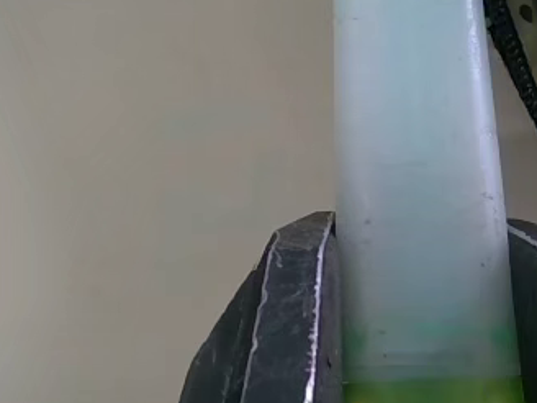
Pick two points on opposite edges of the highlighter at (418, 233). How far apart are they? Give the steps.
Physical size: about 2.3 cm
Opposite edges: (336, 235), (506, 232)
Size in pixels = sqrt((506 - 336)^2 + (235 - 232)^2) = 170 px
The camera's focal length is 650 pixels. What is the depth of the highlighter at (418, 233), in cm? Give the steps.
Depth = focal length * physical size / size in pixels = 650 * 2.3 / 170 = 8.8 cm
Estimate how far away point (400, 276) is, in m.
0.08
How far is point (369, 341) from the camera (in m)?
0.08
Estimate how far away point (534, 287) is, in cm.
7.9
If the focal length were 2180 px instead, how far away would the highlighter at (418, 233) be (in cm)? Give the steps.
Depth = focal length * physical size / size in pixels = 2180 * 2.3 / 170 = 29.5 cm
